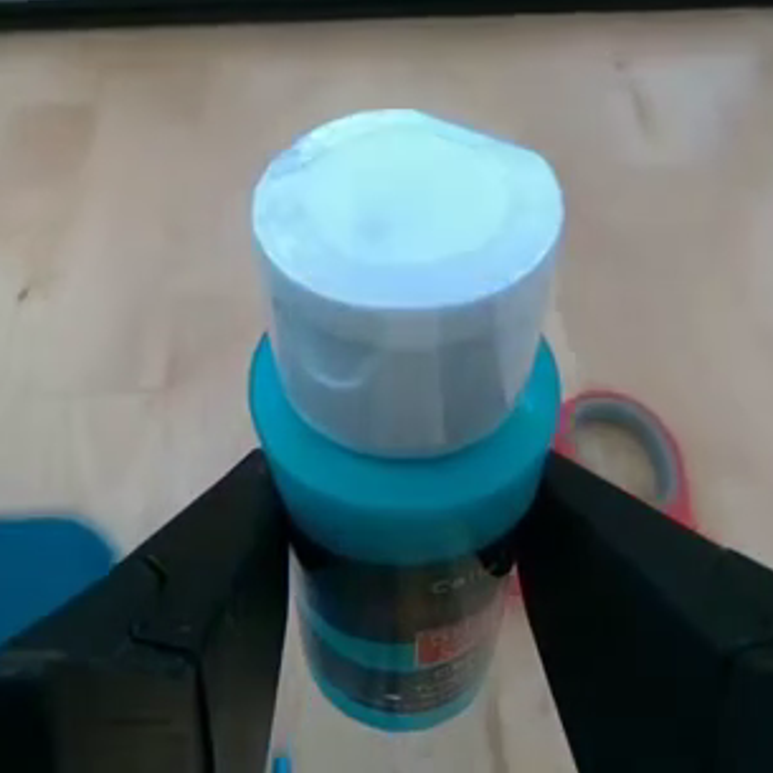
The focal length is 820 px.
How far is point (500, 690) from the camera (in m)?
0.214
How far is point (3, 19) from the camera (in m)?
0.426
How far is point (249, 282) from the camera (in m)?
0.312
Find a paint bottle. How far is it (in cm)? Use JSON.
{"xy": [409, 209], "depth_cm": 6.7}
